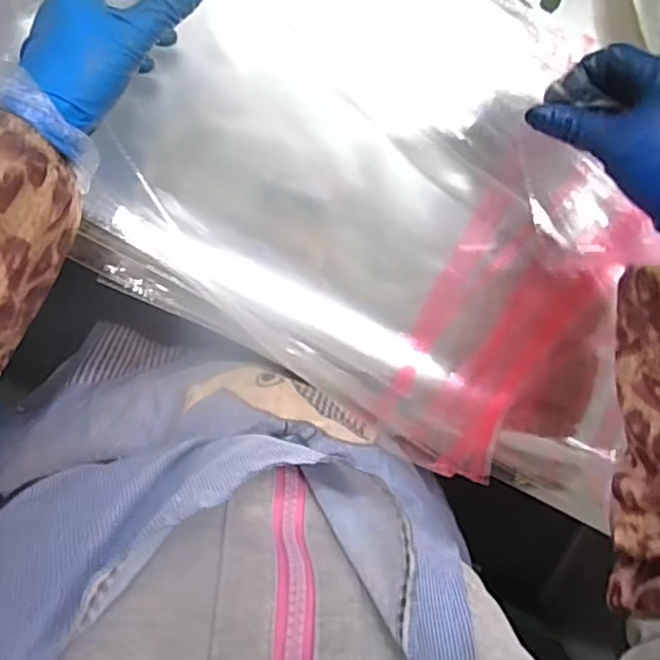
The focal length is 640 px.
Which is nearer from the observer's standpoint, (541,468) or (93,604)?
(93,604)

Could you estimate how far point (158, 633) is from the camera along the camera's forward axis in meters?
0.197

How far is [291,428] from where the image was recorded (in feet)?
1.200

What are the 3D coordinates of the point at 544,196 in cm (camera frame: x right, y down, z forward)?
(15.6, -10.0, 46.4)

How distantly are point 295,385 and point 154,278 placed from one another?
12.9 cm

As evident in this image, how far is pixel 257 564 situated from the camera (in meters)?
0.229

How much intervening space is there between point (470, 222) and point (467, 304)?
60mm

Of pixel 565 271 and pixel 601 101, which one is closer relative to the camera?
pixel 601 101

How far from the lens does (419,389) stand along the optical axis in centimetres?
46.7

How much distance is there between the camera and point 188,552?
0.744ft

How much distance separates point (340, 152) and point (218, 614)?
0.315 metres

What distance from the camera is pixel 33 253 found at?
0.305 m

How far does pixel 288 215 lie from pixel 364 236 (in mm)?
56

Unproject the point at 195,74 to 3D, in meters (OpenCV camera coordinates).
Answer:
(-0.092, -0.177, 0.417)

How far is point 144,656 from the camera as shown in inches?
7.47

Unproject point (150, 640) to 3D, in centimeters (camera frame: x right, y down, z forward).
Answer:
(-5.2, 8.7, 19.4)

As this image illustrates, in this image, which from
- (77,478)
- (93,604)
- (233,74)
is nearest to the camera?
(93,604)

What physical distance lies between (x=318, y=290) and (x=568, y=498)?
23.1cm

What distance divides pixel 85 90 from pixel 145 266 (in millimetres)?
152

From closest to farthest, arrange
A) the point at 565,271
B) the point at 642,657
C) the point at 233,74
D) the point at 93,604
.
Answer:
the point at 93,604, the point at 642,657, the point at 233,74, the point at 565,271

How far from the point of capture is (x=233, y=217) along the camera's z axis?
44.1 centimetres

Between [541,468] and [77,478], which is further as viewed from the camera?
[541,468]

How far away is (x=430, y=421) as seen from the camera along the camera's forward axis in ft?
1.519
